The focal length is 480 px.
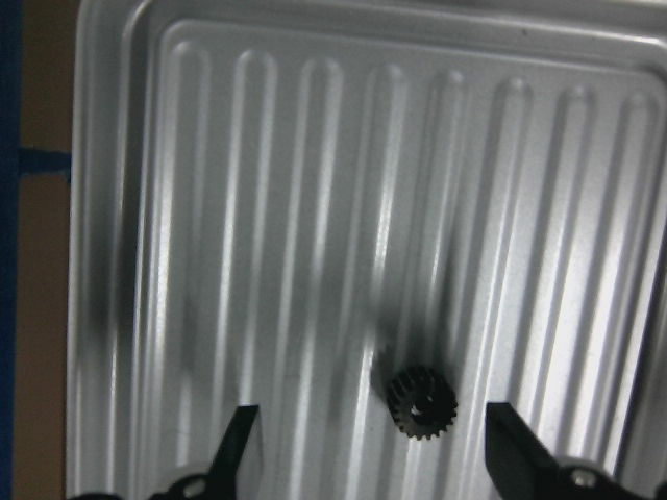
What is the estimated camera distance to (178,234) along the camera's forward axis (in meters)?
0.157

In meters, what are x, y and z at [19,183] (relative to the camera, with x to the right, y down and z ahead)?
(-0.102, -0.021, 0.156)

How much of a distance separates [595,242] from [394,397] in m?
0.083

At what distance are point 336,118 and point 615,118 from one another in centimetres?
8.8

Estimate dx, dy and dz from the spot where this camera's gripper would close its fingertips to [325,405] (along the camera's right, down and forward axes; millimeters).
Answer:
(-15, -4, 6)

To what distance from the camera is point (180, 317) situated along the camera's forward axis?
0.529 ft

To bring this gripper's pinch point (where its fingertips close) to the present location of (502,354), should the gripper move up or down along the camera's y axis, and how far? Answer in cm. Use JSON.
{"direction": "up", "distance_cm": 2.2}

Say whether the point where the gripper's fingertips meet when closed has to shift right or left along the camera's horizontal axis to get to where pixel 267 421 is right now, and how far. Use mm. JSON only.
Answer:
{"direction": "left", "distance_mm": 35}

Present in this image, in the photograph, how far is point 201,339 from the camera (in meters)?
0.162

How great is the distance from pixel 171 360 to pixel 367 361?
6.6cm

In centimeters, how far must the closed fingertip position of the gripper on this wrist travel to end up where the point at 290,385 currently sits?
3.0

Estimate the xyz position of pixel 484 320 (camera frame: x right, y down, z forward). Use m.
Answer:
(0.050, 0.023, 0.162)

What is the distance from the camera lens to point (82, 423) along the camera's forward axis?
16.4 centimetres

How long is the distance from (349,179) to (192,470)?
115mm

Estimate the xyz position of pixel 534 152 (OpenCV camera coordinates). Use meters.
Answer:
(0.063, -0.031, 0.154)

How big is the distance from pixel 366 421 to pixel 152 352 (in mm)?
76

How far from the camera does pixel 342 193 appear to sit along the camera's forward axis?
156 millimetres

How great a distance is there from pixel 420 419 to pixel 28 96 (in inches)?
6.35

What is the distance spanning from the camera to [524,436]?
0.416ft

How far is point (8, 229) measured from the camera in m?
0.158

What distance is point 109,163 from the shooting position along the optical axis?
0.151 meters

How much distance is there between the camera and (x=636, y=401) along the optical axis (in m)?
0.166
